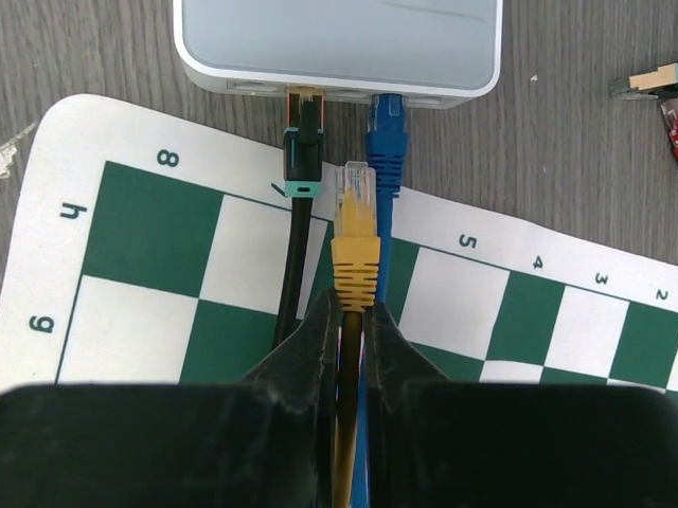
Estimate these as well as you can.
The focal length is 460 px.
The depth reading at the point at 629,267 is 20.0 centimetres.
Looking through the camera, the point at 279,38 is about 13.5 centimetres away.
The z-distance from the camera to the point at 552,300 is 19.2 centimetres.
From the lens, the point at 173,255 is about 15.5 centimetres away.
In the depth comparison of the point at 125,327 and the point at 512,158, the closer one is the point at 125,327.
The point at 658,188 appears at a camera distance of 20.0 centimetres.
